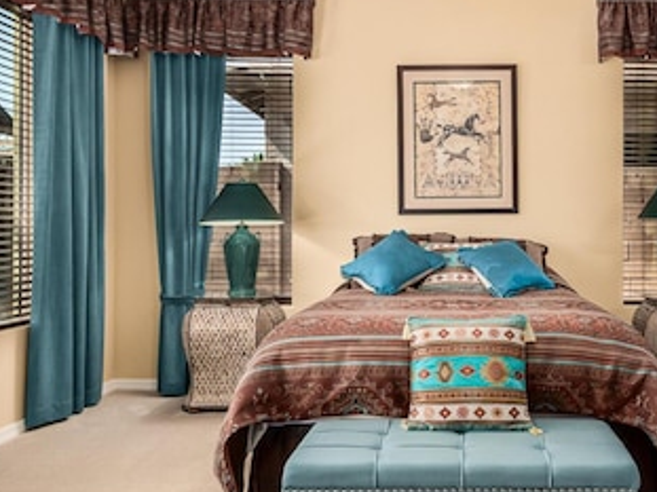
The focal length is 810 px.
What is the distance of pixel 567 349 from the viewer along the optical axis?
2.93 meters

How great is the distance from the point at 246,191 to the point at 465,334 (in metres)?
2.53

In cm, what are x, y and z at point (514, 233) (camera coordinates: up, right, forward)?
(8, 125, 529)

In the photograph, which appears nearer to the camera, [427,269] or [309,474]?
[309,474]

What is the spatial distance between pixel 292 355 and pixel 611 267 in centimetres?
296

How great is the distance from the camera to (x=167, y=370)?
5.41m

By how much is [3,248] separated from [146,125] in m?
1.40

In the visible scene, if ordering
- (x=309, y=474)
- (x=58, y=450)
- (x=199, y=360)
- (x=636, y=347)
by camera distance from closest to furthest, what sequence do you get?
1. (x=309, y=474)
2. (x=636, y=347)
3. (x=58, y=450)
4. (x=199, y=360)

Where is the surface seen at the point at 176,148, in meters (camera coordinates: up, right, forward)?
(0.63, -0.96, 5.45)

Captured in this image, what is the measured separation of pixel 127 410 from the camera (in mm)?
5061

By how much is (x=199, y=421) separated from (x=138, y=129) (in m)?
2.03

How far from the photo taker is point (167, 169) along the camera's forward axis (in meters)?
5.46

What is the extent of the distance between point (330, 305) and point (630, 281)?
2.41 meters

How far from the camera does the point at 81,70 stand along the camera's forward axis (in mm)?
5078

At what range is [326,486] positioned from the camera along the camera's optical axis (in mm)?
2338

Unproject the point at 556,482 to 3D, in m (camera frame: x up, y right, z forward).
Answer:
(-0.67, 0.65, 2.24)

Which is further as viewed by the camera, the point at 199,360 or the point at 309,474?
the point at 199,360

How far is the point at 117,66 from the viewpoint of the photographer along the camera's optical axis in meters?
5.62

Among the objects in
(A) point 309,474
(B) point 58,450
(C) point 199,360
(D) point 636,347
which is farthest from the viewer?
(C) point 199,360

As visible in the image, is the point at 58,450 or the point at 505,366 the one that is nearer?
the point at 505,366

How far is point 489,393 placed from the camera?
8.84 feet

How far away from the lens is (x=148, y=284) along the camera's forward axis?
18.6 ft

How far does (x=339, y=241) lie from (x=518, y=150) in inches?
52.9
